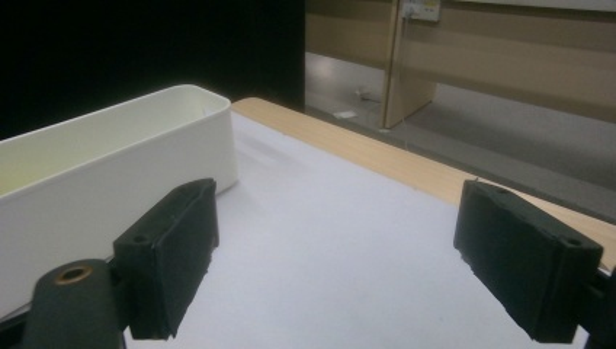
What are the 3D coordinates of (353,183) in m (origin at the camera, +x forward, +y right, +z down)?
(0.355, 0.052, 0.011)

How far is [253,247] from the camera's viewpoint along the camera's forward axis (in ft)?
0.93

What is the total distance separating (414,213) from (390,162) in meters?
0.12

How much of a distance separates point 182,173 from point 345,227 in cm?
16.1

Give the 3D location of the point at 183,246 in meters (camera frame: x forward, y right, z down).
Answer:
(0.073, -0.028, 0.017)

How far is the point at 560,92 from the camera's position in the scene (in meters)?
1.29

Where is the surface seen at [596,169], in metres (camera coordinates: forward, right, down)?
(1.534, 1.413, -0.024)

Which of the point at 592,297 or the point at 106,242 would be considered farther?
the point at 106,242

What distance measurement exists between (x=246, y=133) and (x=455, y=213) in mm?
294

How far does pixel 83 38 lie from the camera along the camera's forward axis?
2.780ft

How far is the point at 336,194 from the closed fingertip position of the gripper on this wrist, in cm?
23.1

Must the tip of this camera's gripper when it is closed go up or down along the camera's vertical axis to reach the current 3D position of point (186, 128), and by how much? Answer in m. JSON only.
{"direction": "up", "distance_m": 0.047}

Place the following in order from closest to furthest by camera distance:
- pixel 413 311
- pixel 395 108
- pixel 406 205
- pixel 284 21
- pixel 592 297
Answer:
pixel 592 297
pixel 413 311
pixel 406 205
pixel 284 21
pixel 395 108

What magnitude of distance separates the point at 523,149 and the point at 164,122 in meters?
1.88

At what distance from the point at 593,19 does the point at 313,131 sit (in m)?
1.29

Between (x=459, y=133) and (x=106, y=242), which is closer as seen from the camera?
(x=106, y=242)

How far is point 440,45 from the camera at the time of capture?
148.1 centimetres

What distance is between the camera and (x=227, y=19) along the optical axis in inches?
46.95

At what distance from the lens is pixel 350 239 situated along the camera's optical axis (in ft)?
0.95

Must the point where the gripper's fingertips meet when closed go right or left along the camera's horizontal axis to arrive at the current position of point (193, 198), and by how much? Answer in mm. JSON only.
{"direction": "left", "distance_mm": 38}

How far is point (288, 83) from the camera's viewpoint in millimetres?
1449

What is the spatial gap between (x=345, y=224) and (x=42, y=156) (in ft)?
0.93

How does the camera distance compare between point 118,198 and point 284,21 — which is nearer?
point 118,198

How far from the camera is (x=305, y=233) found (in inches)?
11.66

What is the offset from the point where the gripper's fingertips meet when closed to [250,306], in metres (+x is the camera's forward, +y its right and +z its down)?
(0.126, -0.052, 0.093)

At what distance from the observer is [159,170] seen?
27.5 cm

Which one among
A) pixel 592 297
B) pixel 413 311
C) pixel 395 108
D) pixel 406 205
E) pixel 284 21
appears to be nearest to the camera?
pixel 592 297
